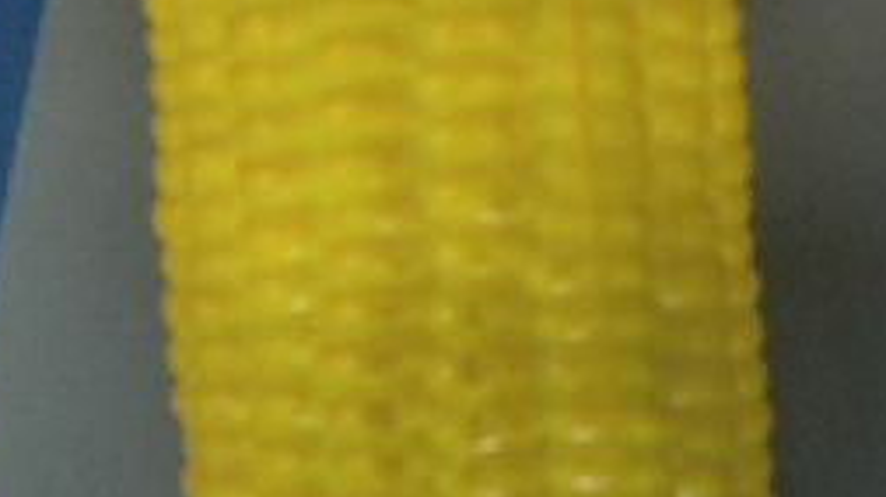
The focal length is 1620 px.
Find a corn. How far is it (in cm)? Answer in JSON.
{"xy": [467, 362], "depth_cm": 12.1}
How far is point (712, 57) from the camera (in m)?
0.13
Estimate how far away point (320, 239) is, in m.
0.12
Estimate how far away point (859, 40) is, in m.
0.16
